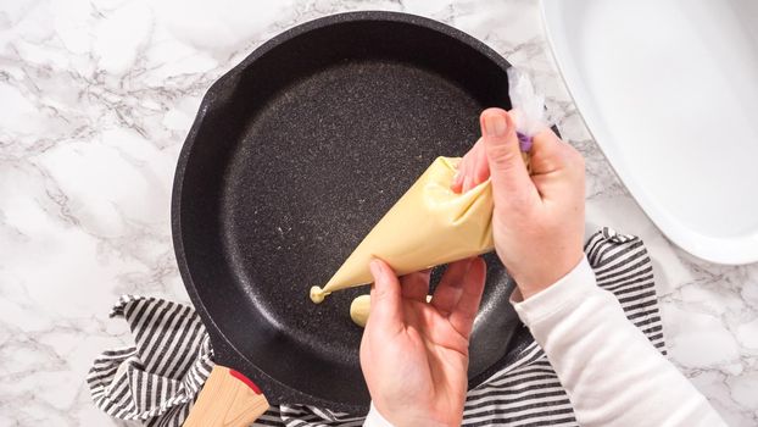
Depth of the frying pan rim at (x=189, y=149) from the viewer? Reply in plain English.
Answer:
The camera's distance to the frying pan rim at (x=189, y=149) comes out to 80.3 cm.
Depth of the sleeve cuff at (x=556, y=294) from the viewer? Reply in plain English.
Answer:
The camera's distance to the sleeve cuff at (x=556, y=294) comes out to 69.8 cm.
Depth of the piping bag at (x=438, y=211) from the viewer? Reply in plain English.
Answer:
The camera's distance to the piping bag at (x=438, y=211) comes out to 70.8 cm.
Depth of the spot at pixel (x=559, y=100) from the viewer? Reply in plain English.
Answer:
The camera's distance to the spot at pixel (x=559, y=100) comes out to 87.1 cm.
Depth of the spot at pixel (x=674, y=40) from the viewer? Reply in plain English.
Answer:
The camera's distance to the spot at pixel (x=674, y=40) comes out to 90.7 cm.
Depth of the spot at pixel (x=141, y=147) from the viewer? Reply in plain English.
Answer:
The camera's distance to the spot at pixel (x=141, y=147) comes out to 86.5 cm.
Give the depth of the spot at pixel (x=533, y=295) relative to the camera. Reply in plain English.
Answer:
The distance from the camera to the spot at pixel (x=533, y=295) is 70.4 cm.
